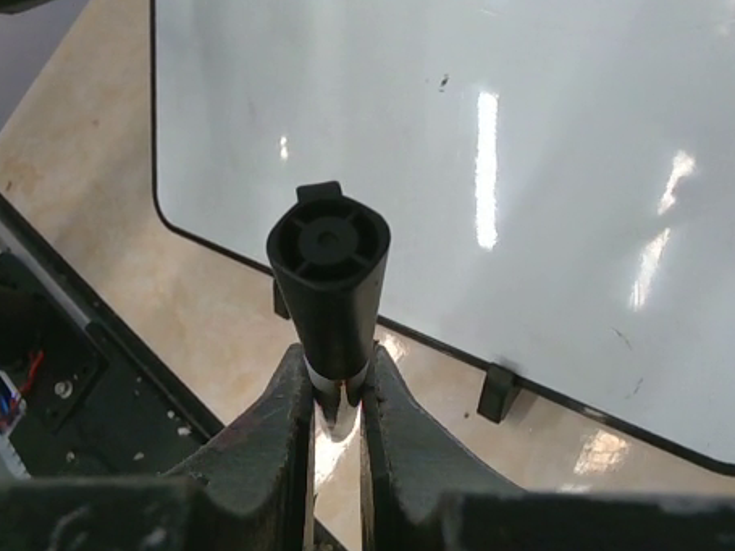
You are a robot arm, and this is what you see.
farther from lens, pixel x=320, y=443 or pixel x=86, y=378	Pixel x=86, y=378.
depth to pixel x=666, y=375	10.5 inches.
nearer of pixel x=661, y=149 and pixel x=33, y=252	Pixel x=661, y=149.
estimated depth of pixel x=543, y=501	1.3 inches.
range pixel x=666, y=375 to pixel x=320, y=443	7.9 inches.
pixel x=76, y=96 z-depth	24.6 inches.
